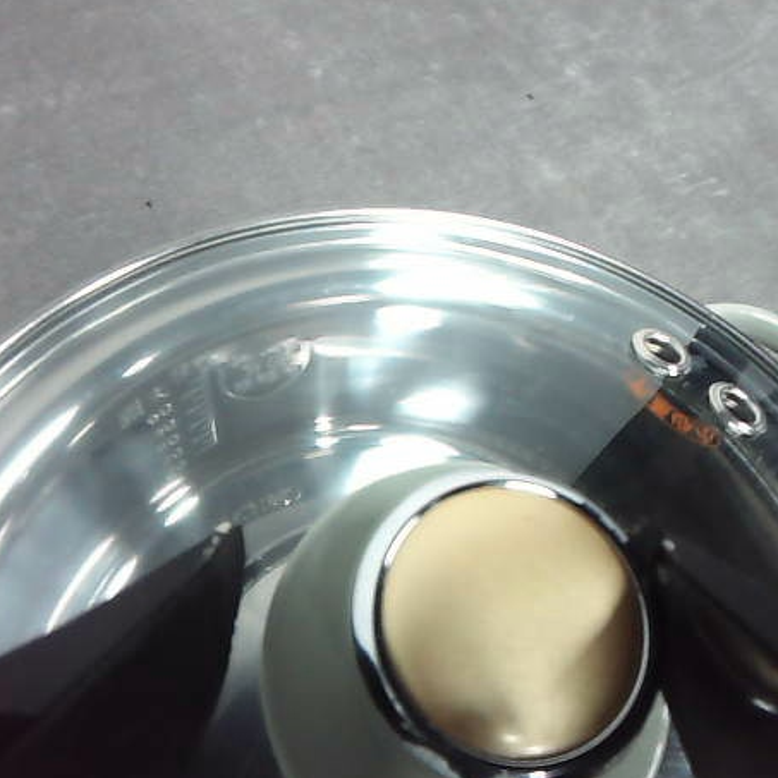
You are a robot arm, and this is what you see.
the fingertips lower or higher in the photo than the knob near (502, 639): Higher.
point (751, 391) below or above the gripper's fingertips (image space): Above.
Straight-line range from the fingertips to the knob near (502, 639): 25 mm.
